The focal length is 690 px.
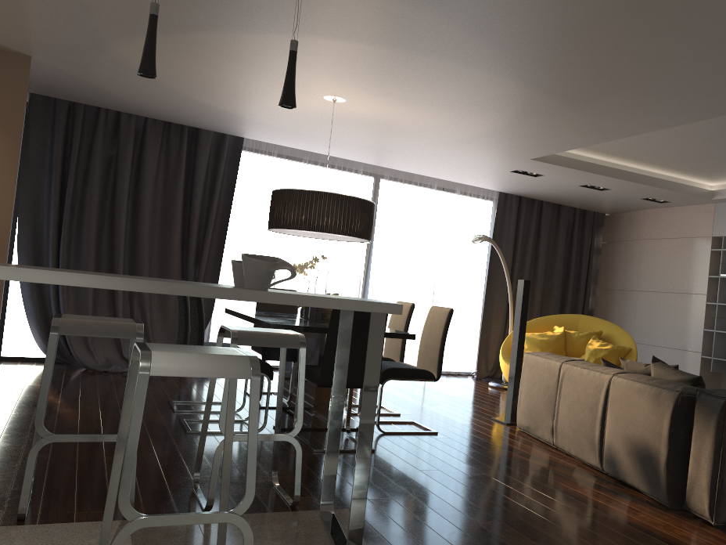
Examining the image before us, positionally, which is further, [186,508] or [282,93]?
[186,508]

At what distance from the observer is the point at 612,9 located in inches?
126

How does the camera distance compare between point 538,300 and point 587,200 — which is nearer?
point 587,200

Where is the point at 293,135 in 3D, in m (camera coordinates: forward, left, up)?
(7.01, 0.68, 1.38)

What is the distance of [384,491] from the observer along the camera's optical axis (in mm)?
3614

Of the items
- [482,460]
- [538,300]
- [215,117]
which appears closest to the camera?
[482,460]

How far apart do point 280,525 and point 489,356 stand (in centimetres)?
642

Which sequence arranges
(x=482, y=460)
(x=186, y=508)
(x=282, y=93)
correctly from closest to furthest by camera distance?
(x=282, y=93) < (x=186, y=508) < (x=482, y=460)

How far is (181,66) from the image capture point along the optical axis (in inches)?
203

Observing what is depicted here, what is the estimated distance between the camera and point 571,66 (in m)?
4.03

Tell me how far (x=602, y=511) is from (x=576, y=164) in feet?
14.0

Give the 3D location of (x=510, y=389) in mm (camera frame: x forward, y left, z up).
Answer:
(6000, -1305, -1038)

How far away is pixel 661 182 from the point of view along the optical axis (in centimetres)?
738

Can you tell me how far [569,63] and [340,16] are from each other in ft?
4.46

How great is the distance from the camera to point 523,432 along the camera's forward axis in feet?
18.3

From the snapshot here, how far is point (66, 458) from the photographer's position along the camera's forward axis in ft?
12.4

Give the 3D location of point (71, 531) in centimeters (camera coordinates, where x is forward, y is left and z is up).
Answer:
(278, 111, -99)

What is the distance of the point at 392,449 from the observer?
15.0ft

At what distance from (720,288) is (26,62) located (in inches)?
285

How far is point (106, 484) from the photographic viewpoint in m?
3.40

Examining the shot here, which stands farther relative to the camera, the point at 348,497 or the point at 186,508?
the point at 348,497

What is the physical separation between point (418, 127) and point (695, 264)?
427cm

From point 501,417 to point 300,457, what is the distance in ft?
10.8
